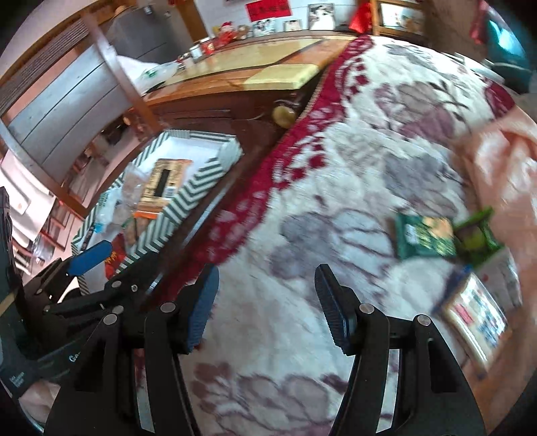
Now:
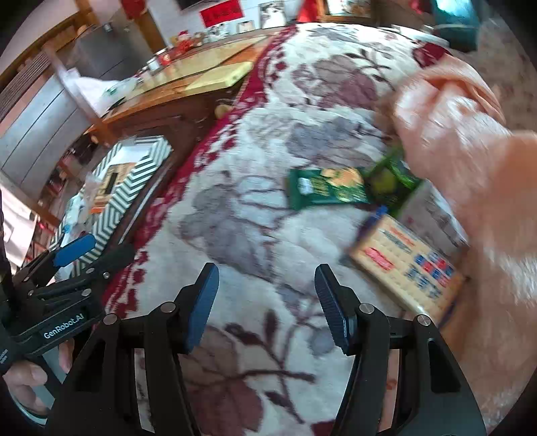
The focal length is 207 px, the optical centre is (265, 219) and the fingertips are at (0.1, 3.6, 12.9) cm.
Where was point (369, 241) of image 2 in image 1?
[458, 297]
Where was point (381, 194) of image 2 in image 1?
[469, 251]
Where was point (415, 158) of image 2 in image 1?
[494, 217]
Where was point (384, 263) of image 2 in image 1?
[466, 318]
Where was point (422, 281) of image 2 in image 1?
[488, 334]
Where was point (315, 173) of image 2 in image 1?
[418, 220]
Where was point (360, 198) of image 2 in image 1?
[452, 252]
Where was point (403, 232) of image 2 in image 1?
[481, 290]
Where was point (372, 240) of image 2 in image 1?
[460, 297]
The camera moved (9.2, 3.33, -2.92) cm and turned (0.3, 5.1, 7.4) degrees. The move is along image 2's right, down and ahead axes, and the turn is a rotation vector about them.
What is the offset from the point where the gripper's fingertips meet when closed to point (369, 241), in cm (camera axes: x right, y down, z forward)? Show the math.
Match in image 1: (458, 297)
Lens distortion: too large to triangulate
Estimated depth ~ 16.8 cm
Right of the camera ~ 9.2 cm
Down from the camera ~ 1.9 cm
Offset = (right, down, depth) - fingertips = (9.2, 1.9, 16.8) - (0.1, 3.6, 12.9) = (9.1, -1.7, 3.9) cm
Between the fingers? no
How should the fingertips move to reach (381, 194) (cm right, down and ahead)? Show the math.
Match in image 1: (469, 251)
Lens distortion: too large to triangulate
Estimated depth ~ 19.1 cm
Right of the camera ~ 12.0 cm
Down from the camera ~ -2.7 cm
Offset = (right, down, depth) - fingertips = (12.0, -2.7, 19.1) - (0.1, 3.6, 12.9) = (11.9, -6.3, 6.2) cm
Between the fingers? no
